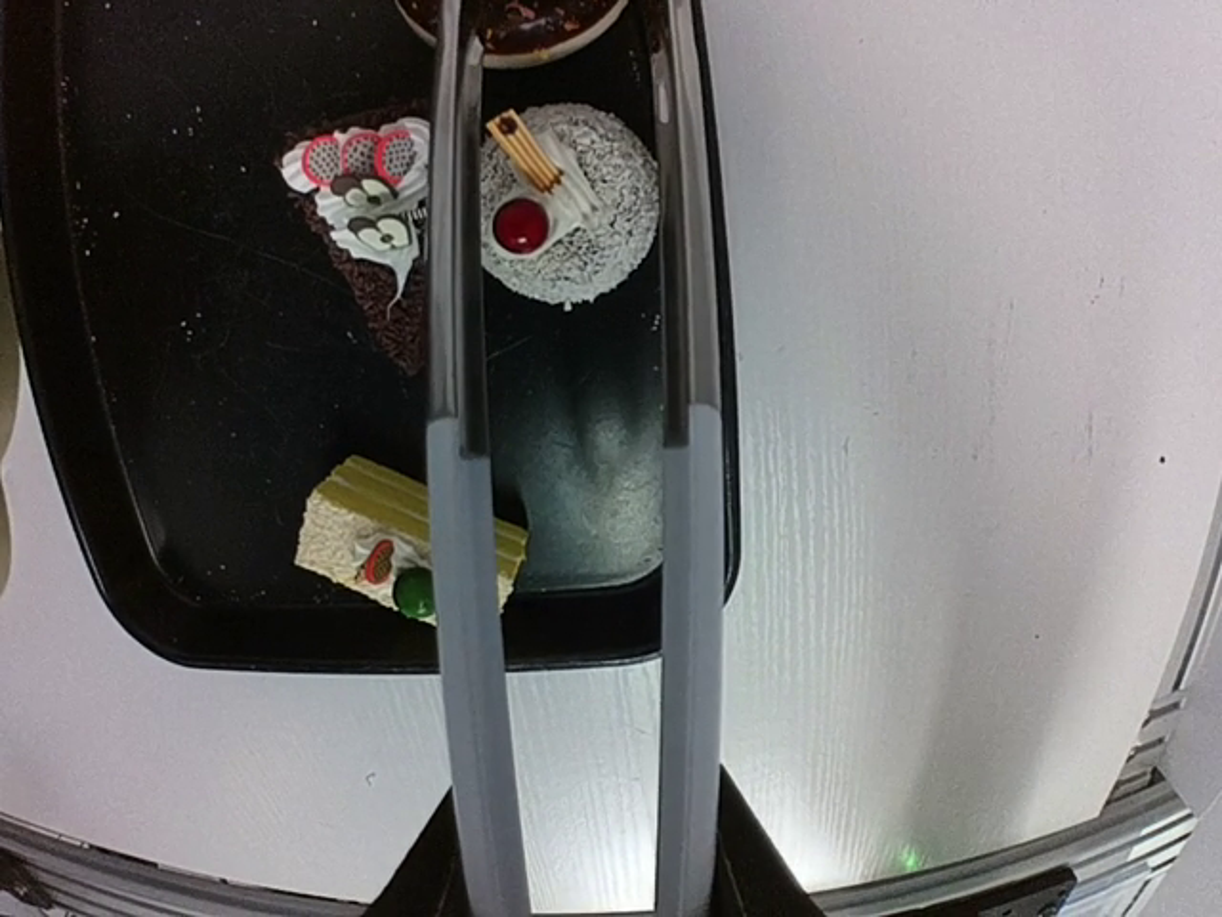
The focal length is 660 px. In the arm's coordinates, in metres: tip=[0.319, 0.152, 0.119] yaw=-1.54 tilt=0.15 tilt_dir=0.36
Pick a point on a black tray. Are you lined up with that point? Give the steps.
Black tray: pixel (210, 373)
Where the gripper would land: (610, 501)
Error right in the image: about -0.137 m
Error up in the image: about 0.046 m
Image right, in the arm's axes = (cos(yaw), sin(yaw)) = (cos(-1.54), sin(-1.54)) = (0.031, -1.000)
Image up, in the arm's axes = (-sin(yaw), cos(yaw)) = (1.000, 0.031)
Move = error right * image right + error up * image up = -0.137 * (0.031, -1.000) + 0.046 * (1.000, 0.031) = (0.042, 0.138) m
Target = tip + move = (0.319, 0.152) + (0.042, 0.138) = (0.361, 0.290) m
Distance to move = sqrt(0.042^2 + 0.138^2) = 0.144 m
Lined up (within 0.02 m)? 0.144 >= 0.02, so no
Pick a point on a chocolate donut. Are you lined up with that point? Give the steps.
Chocolate donut: pixel (527, 33)
Where the gripper would land: (610, 501)
Error right in the image: about -0.018 m
Error up in the image: about 0.136 m
Image right, in the arm's axes = (cos(yaw), sin(yaw)) = (cos(-1.54), sin(-1.54)) = (0.031, -1.000)
Image up, in the arm's axes = (-sin(yaw), cos(yaw)) = (1.000, 0.031)
Move = error right * image right + error up * image up = -0.018 * (0.031, -1.000) + 0.136 * (1.000, 0.031) = (0.135, 0.022) m
Target = tip + move = (0.319, 0.152) + (0.135, 0.022) = (0.454, 0.174) m
Distance to move = sqrt(0.135^2 + 0.022^2) = 0.137 m
Lined up (within 0.02 m)? 0.137 >= 0.02, so no
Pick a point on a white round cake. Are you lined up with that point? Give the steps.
White round cake: pixel (592, 258)
Where the gripper would land: (610, 501)
Error right in the image: about -0.003 m
Error up in the image: about 0.076 m
Image right, in the arm's axes = (cos(yaw), sin(yaw)) = (cos(-1.54), sin(-1.54)) = (0.031, -1.000)
Image up, in the arm's axes = (-sin(yaw), cos(yaw)) = (1.000, 0.031)
Move = error right * image right + error up * image up = -0.003 * (0.031, -1.000) + 0.076 * (1.000, 0.031) = (0.076, 0.005) m
Target = tip + move = (0.319, 0.152) + (0.076, 0.005) = (0.395, 0.157) m
Distance to move = sqrt(0.076^2 + 0.005^2) = 0.076 m
Lined up (within 0.02 m)? 0.076 >= 0.02, so no
